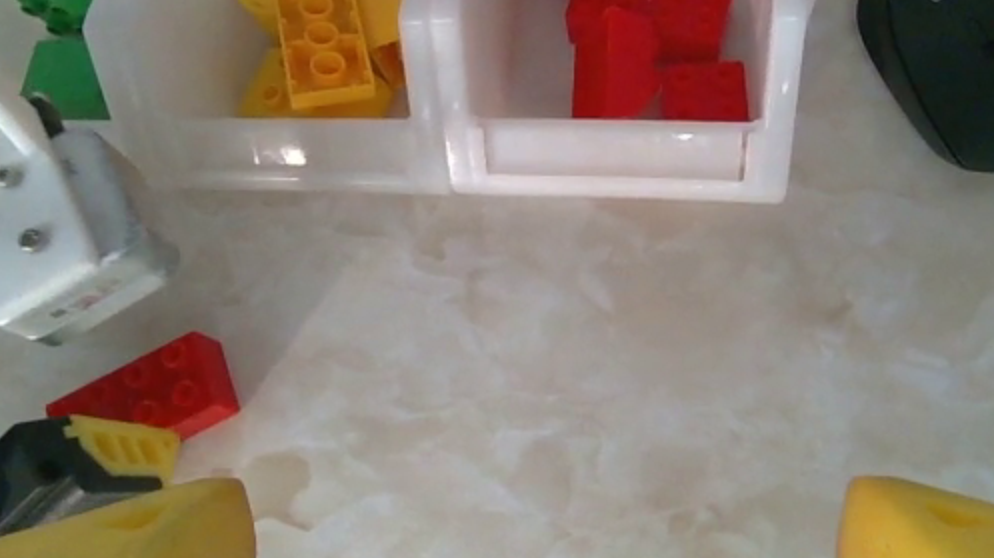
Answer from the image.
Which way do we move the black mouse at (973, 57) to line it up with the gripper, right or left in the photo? Left
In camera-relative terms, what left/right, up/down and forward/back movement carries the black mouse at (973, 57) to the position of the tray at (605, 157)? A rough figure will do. 5 inches left, 1 inch down, 0 inches back
